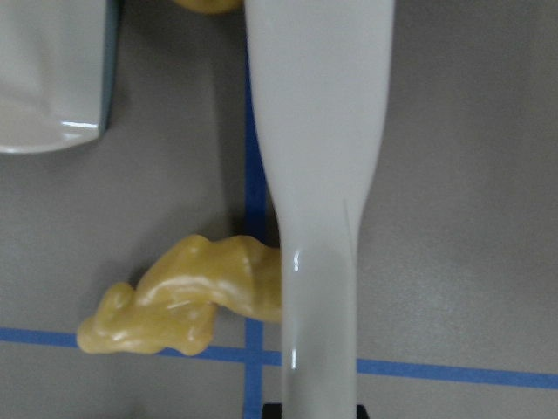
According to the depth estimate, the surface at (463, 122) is 6.7 inches from the camera.
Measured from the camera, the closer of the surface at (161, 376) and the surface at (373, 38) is the surface at (373, 38).
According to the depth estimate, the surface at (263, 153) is 4.4 inches from the camera.
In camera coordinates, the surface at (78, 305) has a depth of 8.9 inches.
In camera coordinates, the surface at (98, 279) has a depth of 8.5 inches.
